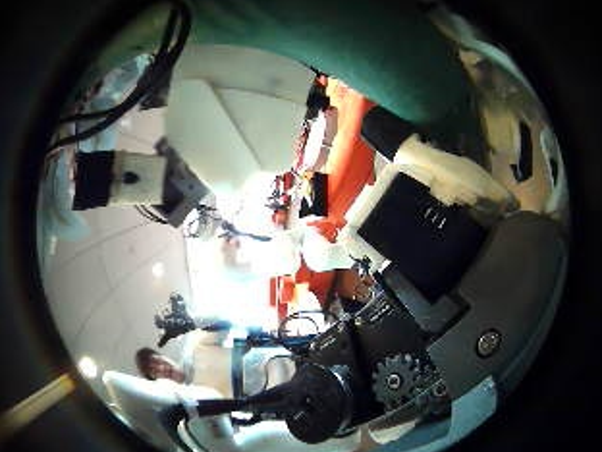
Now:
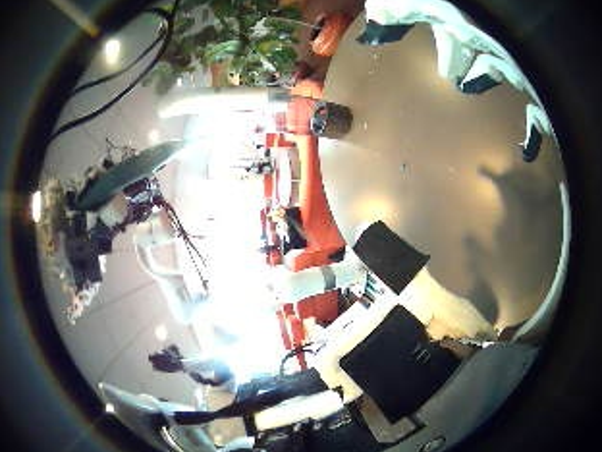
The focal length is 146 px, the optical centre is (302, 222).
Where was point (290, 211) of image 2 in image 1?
[318, 175]
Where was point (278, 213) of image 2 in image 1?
[306, 175]
